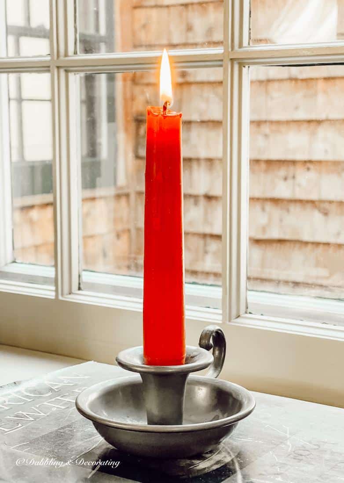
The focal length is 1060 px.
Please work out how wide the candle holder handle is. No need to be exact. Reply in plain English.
Something like 17 millimeters.
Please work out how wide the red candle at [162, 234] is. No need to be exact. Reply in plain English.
Something like 21 millimeters.
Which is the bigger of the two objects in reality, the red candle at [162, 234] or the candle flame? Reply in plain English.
The red candle is larger.
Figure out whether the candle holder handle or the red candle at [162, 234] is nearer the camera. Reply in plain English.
It's the red candle.
